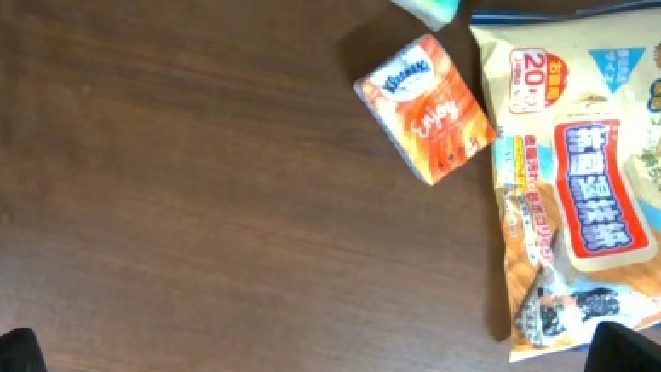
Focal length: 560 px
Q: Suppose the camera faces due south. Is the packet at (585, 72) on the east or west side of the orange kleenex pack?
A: west
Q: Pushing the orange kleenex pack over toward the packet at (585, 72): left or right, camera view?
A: right
